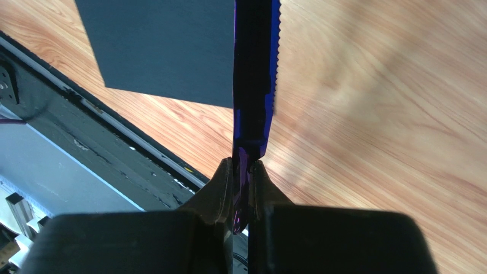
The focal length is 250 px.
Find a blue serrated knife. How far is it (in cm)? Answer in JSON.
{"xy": [257, 13], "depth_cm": 9.9}
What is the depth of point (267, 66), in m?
0.109
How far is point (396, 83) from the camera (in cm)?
15.4
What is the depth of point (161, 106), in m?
0.256
